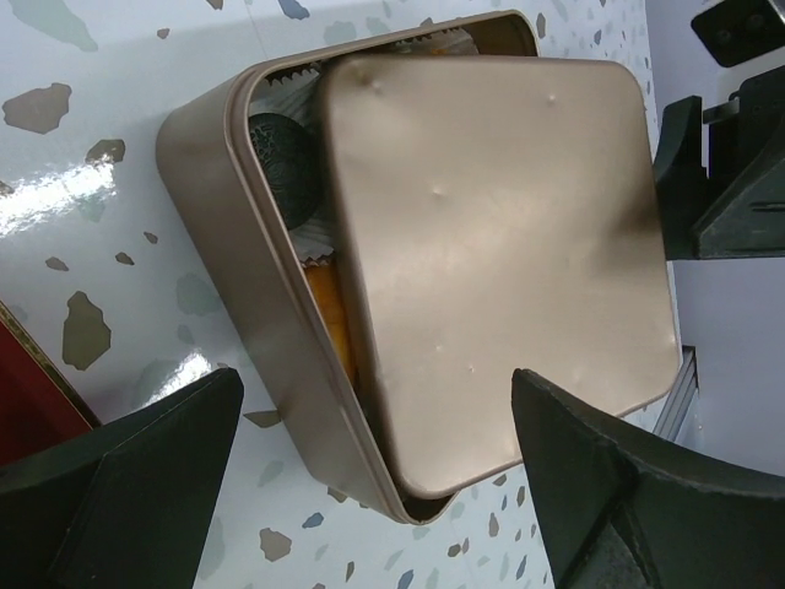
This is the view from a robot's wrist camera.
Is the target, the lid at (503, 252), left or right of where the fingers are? Right
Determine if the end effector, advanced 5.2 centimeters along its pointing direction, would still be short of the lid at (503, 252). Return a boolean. True
